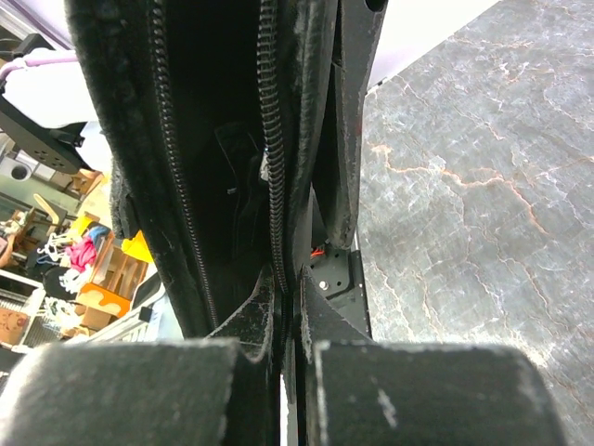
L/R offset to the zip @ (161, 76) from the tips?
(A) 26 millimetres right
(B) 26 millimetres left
B
